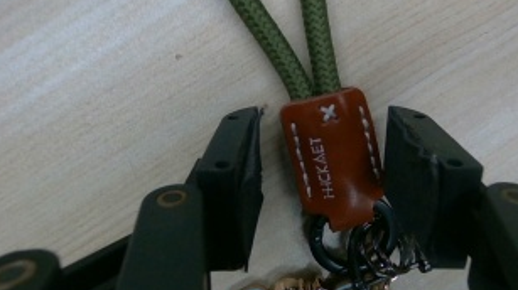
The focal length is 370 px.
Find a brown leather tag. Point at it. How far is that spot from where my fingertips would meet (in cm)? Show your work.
Where the fingertips would meet: pixel (326, 133), depth ≈ 11.4 cm
Brown leather tag: pixel (328, 128), depth ≈ 10.0 cm
Forward = object depth - fingertip depth = 10.0 - 11.4 = -1.4 cm
Right of the fingertips ≈ -0.1 cm
Down from the fingertips ≈ -0.2 cm
Straight-line distance = √(forward² + right² + down²) = √((-1.4)² + (-0.1)² + (-0.2)²) = 1.4 cm
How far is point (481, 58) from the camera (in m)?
0.115
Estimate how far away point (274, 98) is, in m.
0.108
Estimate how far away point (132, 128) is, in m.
0.104
